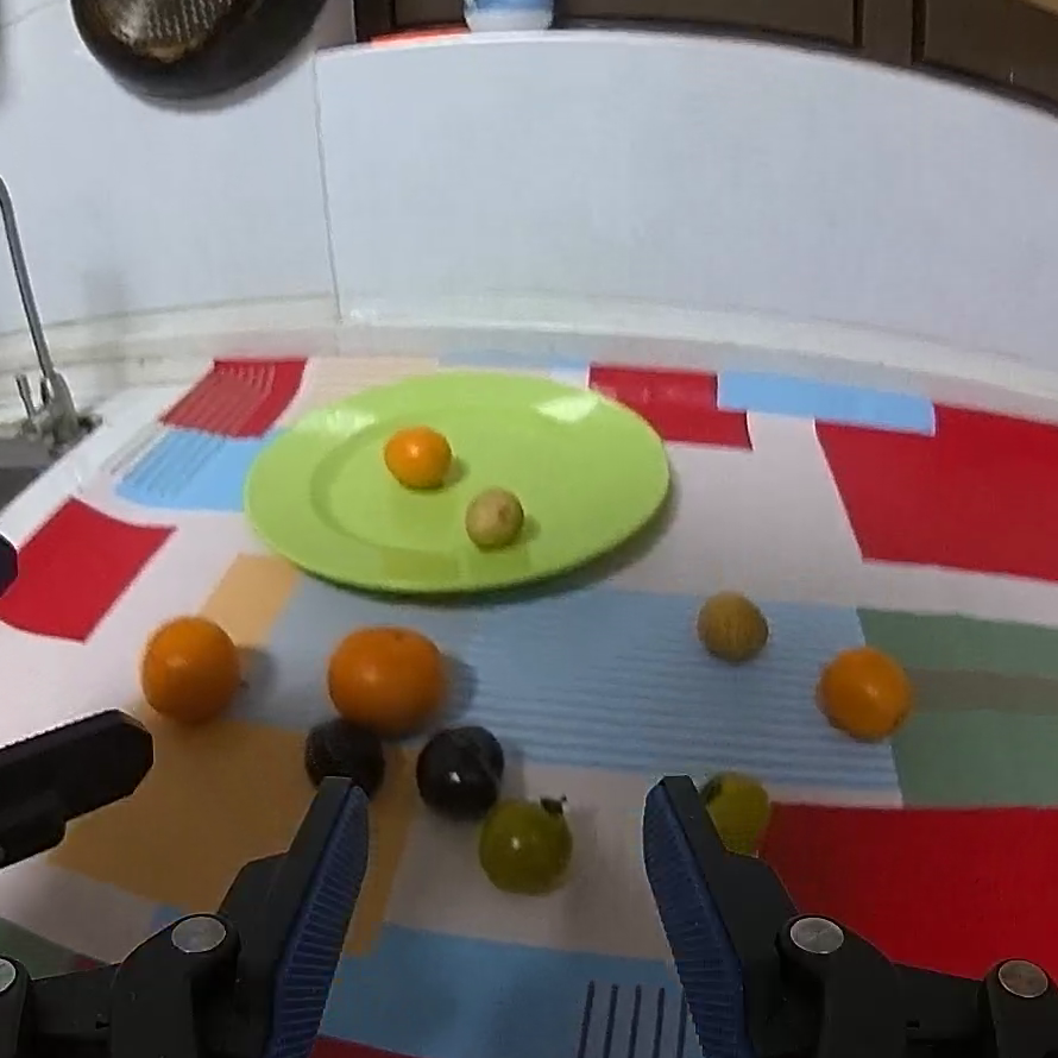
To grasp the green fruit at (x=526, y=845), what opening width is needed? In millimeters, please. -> 27 mm
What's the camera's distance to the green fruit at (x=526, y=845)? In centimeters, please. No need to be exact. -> 20 cm
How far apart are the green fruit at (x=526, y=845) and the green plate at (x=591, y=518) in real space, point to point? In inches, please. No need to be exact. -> 7 in
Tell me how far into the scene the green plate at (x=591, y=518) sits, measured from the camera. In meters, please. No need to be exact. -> 0.34 m
